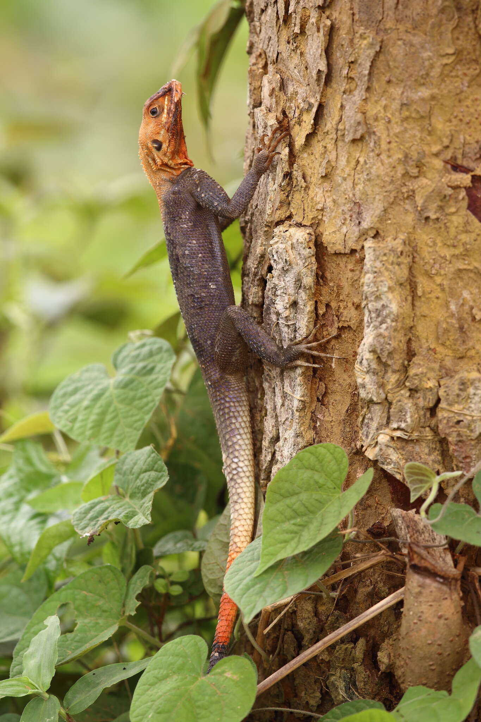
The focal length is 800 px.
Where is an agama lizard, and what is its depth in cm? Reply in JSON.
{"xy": [212, 301], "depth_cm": 34.0}
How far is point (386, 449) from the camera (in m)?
0.27
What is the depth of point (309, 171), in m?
0.28
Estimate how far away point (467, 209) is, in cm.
25.7
